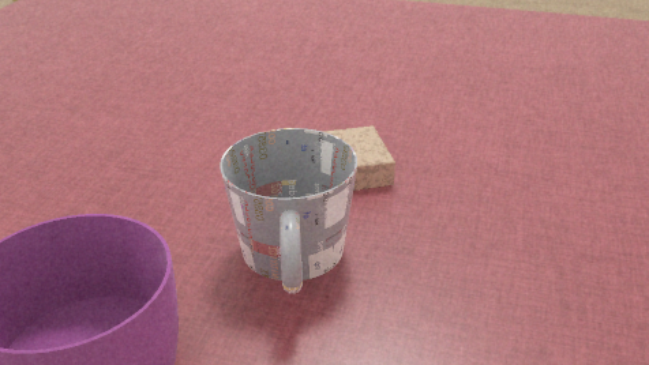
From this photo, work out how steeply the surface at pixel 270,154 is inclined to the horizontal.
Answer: ~83 deg
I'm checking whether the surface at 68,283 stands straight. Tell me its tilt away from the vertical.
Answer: ~7 deg
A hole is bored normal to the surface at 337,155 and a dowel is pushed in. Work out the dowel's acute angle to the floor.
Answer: ~7 deg
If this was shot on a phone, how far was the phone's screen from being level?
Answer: ~57 deg
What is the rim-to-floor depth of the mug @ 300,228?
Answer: ~5.8 cm
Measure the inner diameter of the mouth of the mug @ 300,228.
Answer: ~7.3 cm
